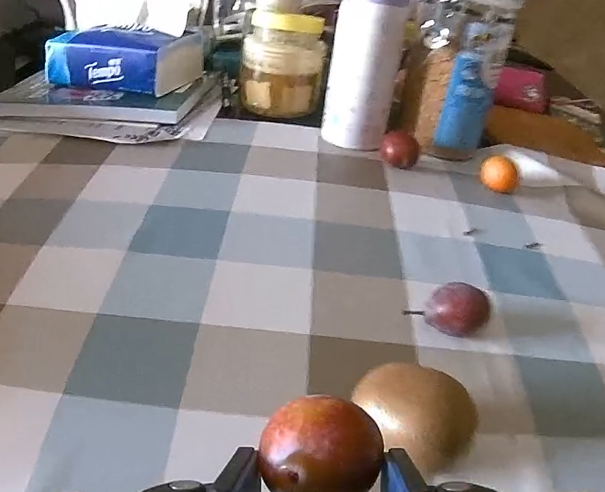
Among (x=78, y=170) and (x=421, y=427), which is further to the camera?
(x=78, y=170)

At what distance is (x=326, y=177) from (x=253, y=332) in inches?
8.43

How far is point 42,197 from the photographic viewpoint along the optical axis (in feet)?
1.390

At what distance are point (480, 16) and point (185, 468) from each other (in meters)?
0.462

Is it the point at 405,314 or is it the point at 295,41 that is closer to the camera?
the point at 405,314

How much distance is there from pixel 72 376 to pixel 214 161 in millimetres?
272

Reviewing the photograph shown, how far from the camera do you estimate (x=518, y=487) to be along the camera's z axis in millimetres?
242

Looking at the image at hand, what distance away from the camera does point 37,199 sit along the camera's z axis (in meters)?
0.420

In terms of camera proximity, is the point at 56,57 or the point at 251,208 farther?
the point at 56,57

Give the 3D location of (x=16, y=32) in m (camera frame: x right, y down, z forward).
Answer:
(-0.495, -0.390, 0.818)

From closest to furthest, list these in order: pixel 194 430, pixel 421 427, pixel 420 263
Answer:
pixel 421 427 < pixel 194 430 < pixel 420 263

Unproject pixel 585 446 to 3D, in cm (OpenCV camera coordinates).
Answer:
(16.2, 10.9, 26.7)

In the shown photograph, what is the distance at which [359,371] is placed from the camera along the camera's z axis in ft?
0.986

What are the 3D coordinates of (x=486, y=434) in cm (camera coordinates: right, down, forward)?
(9.9, 9.9, 27.1)

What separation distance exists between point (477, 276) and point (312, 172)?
18.3 cm

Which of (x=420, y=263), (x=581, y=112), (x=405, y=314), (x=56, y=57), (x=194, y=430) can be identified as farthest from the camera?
(x=581, y=112)

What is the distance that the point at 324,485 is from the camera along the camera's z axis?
12.9 centimetres

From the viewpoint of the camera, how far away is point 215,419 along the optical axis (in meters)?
0.263

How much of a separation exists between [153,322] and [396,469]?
0.735 feet

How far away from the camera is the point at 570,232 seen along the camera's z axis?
1.564ft

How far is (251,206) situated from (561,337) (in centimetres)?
25.5

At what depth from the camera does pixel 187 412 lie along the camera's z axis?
10.36 inches

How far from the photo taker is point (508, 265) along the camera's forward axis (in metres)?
0.412
